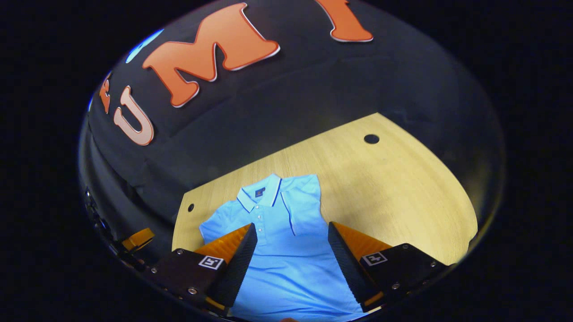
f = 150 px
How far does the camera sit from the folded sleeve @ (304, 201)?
352mm.
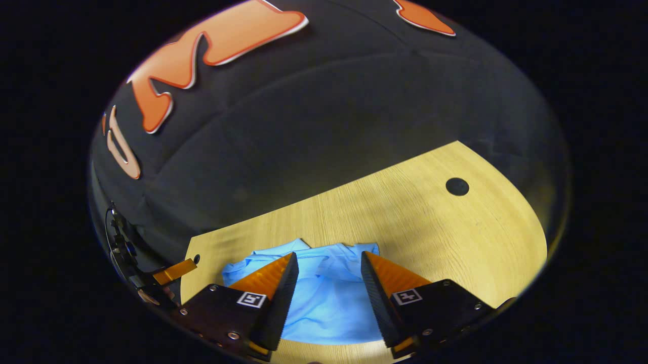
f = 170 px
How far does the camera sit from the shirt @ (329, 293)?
206mm.
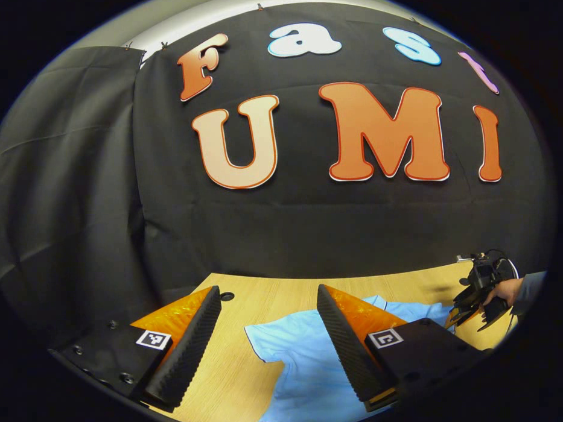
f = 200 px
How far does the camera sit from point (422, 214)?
480mm.
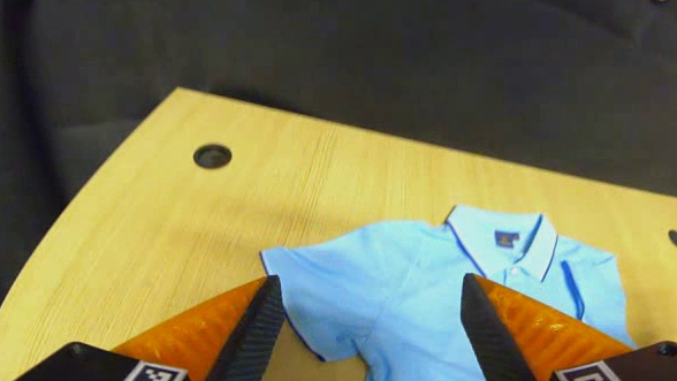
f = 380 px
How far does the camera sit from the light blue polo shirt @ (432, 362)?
335mm.
